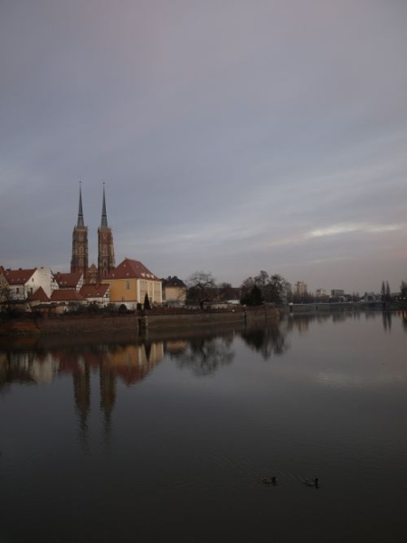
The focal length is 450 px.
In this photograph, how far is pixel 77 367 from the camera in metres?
25.6

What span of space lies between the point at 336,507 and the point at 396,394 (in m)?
9.86

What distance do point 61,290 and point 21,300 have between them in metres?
5.60

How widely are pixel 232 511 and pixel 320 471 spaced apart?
100 inches

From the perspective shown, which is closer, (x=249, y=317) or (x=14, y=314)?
(x=14, y=314)

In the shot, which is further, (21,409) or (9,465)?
(21,409)

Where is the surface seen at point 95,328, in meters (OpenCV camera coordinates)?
(-10.84, 5.67, 45.31)

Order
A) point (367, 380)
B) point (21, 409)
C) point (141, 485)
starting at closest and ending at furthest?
point (141, 485)
point (21, 409)
point (367, 380)

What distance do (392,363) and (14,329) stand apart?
32557 mm

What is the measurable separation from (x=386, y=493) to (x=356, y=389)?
30.7 ft

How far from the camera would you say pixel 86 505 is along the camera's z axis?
891 cm

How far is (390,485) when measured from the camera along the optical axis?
9258mm

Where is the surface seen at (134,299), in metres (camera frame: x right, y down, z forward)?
(-9.46, 3.77, 61.81)

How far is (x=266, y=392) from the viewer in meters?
18.2

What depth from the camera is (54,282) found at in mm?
59875

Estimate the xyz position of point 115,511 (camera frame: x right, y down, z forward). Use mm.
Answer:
(-1686, 4591, 8641)

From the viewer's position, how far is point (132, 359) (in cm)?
2838

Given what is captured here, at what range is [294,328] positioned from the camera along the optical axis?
2266 inches

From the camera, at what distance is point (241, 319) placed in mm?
65500

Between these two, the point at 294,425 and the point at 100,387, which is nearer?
the point at 294,425

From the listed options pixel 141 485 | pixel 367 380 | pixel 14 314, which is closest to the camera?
pixel 141 485

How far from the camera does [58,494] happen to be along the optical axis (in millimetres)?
9438

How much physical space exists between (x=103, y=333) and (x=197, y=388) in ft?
89.1
